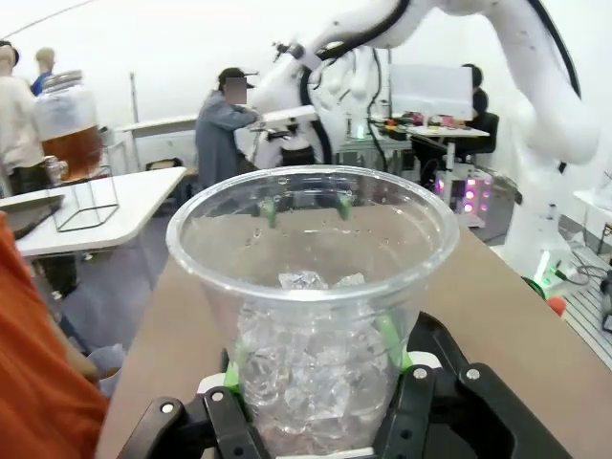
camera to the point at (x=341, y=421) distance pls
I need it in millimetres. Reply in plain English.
The point at (x=341, y=421) sits 98 mm from the camera.
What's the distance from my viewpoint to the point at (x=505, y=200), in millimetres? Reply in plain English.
The point at (x=505, y=200) sits 3299 mm from the camera.
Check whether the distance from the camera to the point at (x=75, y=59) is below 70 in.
No.
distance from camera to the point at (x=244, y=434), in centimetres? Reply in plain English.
Along the camera's viewing axis, the point at (x=244, y=434) is 8.6 cm out.
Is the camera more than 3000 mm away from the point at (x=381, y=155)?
No.
